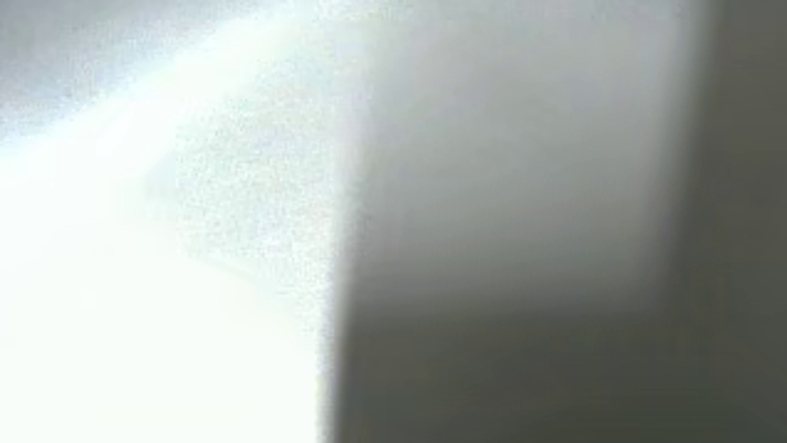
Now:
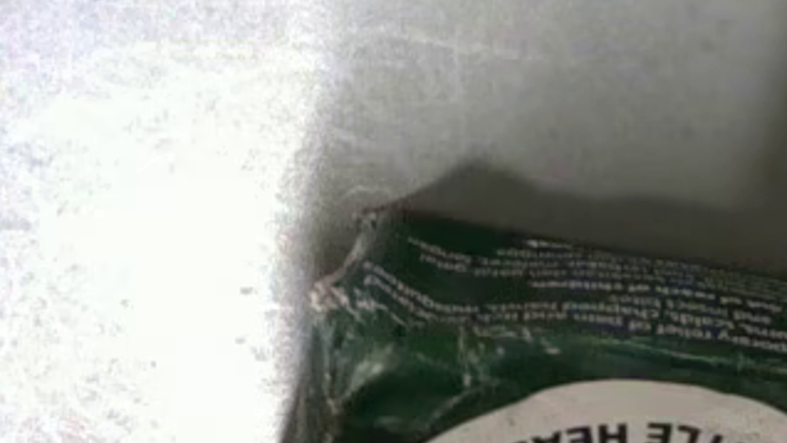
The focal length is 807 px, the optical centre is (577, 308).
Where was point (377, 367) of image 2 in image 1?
out of view
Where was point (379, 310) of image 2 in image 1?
moved
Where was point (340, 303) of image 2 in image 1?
moved
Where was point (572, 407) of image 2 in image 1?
out of view
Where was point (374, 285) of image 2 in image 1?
moved
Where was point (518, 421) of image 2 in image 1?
out of view
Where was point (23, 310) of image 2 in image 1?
out of view
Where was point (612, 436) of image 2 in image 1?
out of view
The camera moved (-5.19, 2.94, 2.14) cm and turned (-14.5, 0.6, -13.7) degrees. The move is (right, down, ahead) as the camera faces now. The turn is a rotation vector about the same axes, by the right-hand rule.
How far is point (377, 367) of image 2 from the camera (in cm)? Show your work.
In image 1: out of view, so can't triangulate
Depth by eye ≈ 6.2 cm
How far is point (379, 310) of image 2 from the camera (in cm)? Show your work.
In image 1: it moved, so can't triangulate
Depth by eye ≈ 6.2 cm
